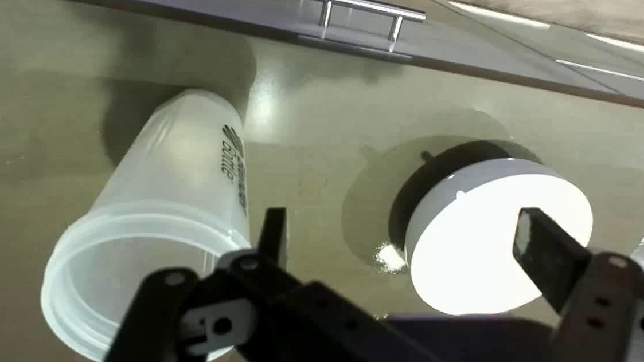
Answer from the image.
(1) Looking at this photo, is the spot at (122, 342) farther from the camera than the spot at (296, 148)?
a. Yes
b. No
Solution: b
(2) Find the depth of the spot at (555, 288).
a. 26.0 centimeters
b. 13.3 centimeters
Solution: b
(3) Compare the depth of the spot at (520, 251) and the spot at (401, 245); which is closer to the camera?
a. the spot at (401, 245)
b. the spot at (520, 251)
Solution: b
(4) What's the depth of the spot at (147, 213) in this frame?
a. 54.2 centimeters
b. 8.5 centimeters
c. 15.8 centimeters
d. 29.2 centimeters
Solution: c
